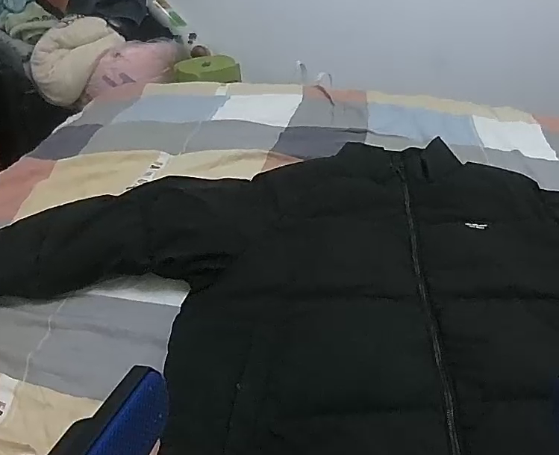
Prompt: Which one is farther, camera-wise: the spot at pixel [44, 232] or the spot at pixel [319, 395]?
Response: the spot at pixel [44, 232]

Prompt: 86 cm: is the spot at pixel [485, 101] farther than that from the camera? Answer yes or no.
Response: yes

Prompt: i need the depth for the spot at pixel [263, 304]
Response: 54.9 cm

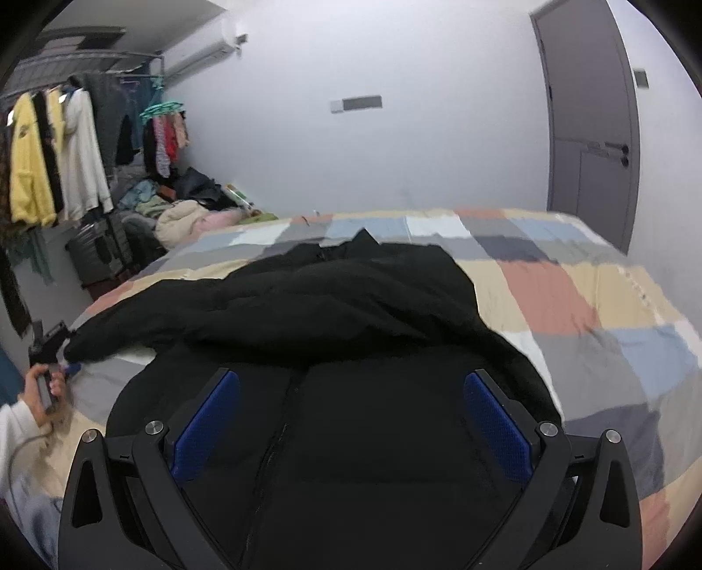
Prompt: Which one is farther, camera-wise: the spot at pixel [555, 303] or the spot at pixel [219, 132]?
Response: the spot at pixel [219, 132]

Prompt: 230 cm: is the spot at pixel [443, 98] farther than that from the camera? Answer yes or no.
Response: no

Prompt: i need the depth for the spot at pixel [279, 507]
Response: 16.5 cm

